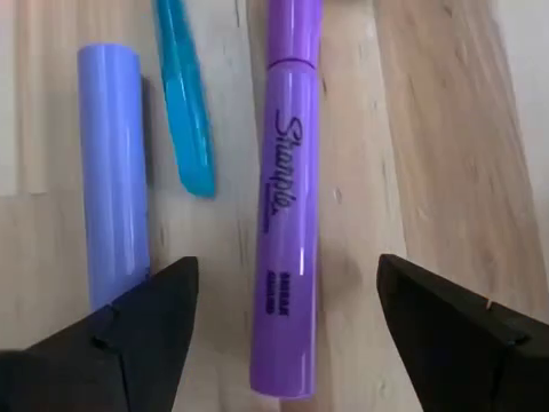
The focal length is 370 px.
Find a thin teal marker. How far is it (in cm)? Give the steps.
Location: (184, 103)
Edges: (164, 101), (205, 96)
Size in pixels = sqrt((205 - 164)^2 + (101 - 96)^2) = 41 px
Real size: about 1.2 cm
Distance = focal length * real size / size in pixels = 370 * 1.2 / 41 = 10.8 cm
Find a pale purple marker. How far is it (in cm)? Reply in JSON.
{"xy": [113, 159], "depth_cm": 9.8}
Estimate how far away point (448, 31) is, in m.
0.123
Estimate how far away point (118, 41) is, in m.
0.120
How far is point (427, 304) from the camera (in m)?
0.080
